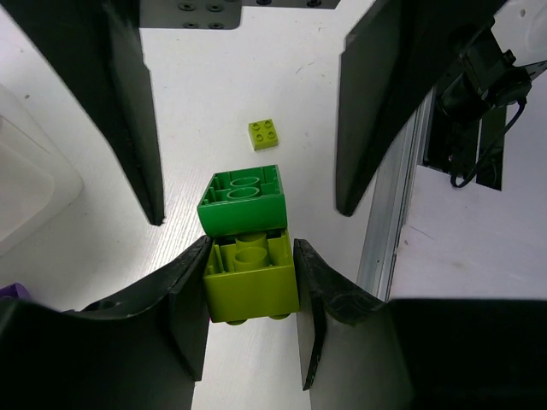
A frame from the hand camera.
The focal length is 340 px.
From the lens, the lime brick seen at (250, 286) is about 11.5 cm away.
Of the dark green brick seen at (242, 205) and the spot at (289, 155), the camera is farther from the spot at (289, 155).
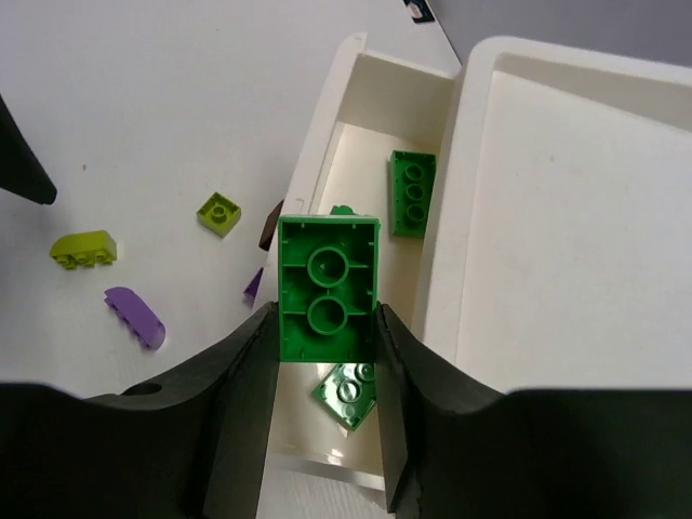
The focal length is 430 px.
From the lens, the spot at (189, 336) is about 40.3 cm away.
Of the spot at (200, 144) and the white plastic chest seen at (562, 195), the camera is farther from the spot at (200, 144).
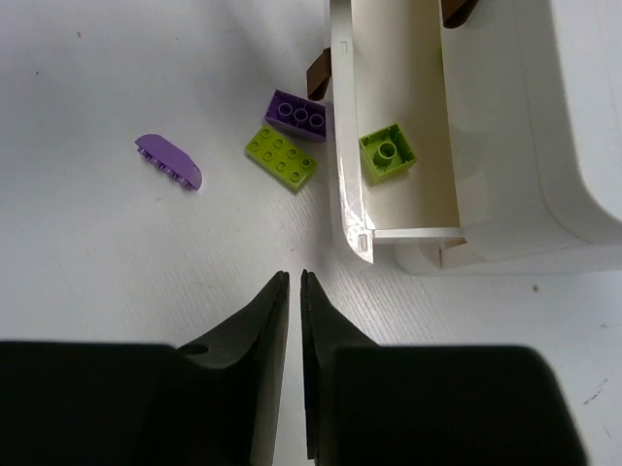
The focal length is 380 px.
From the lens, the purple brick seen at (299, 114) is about 36.9 cm away.
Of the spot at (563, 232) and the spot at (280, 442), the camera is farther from the spot at (280, 442).
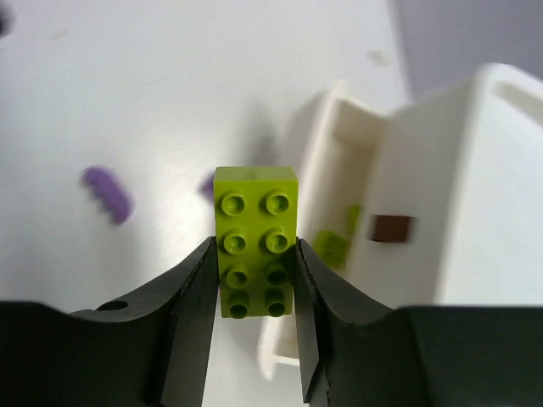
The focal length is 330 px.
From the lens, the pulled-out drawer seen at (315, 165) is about 28.4 cm away.
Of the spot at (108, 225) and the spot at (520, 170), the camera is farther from the spot at (108, 225).
